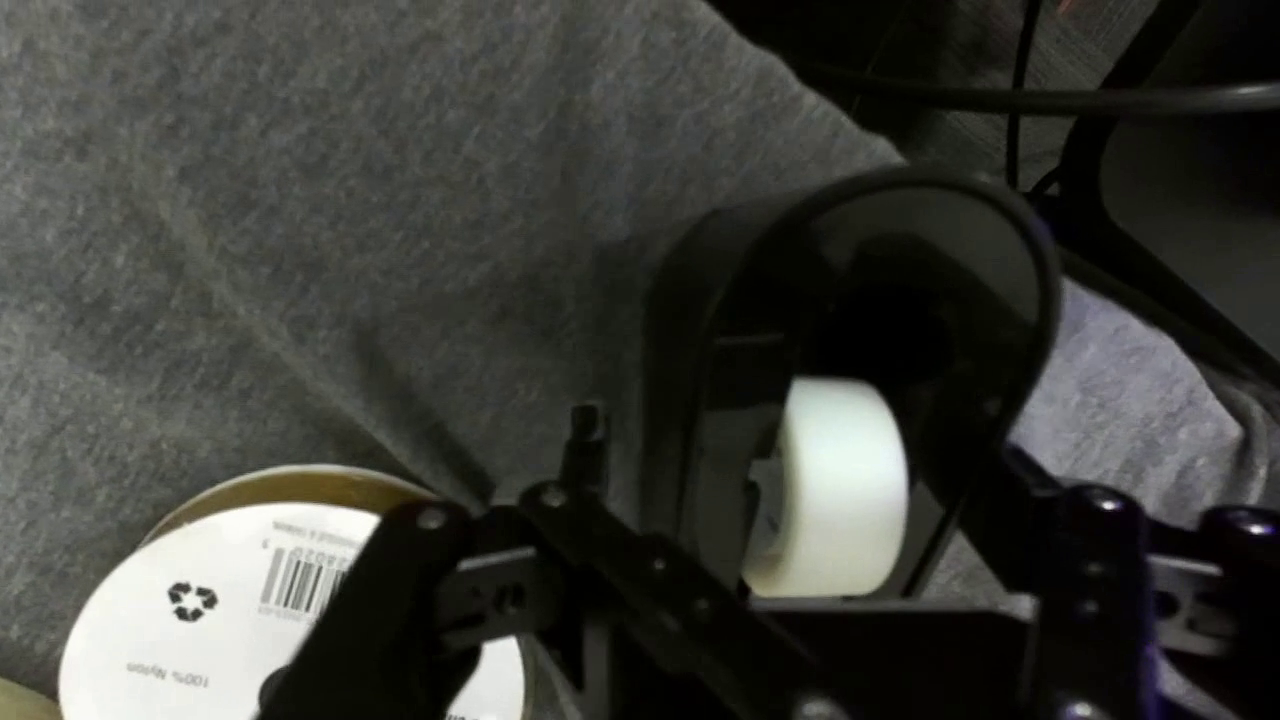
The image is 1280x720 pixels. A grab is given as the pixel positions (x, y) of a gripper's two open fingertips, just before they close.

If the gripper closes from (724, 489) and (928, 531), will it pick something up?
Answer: Yes

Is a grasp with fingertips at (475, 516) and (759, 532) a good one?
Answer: No

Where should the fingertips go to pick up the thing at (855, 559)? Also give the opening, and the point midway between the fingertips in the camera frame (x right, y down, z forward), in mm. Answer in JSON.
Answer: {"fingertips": [[715, 503], [937, 517]], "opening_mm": 46, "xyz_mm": [37, 29, 146]}

